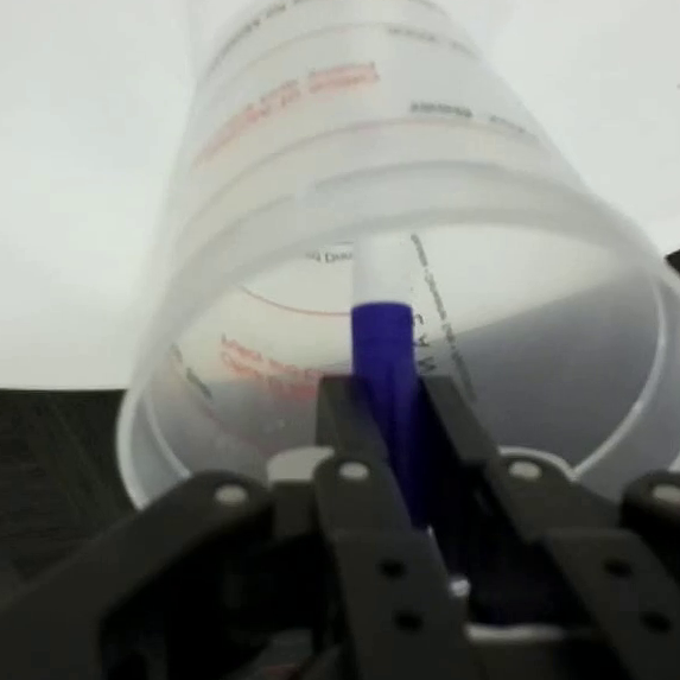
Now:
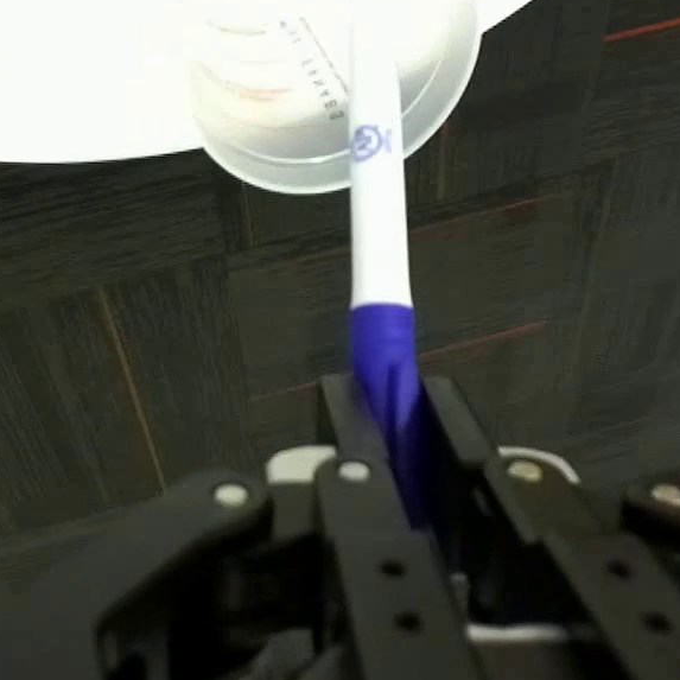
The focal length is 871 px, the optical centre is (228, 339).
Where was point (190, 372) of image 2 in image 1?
hidden
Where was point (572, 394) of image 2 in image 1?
out of view
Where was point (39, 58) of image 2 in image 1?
[49, 281]
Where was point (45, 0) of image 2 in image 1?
[49, 211]
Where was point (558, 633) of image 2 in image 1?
on the gripper
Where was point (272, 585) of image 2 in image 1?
on the gripper
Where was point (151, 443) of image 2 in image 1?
hidden
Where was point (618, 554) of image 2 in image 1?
on the gripper
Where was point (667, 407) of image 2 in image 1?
out of view
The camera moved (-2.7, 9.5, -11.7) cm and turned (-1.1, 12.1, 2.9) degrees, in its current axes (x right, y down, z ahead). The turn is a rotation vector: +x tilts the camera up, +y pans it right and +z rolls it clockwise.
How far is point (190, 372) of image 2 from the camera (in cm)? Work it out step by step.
Same point in image 1: hidden, so can't triangulate
Depth: about 161.4 cm
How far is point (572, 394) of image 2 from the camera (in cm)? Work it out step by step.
Same point in image 1: out of view, so can't triangulate
Depth: about 193.5 cm
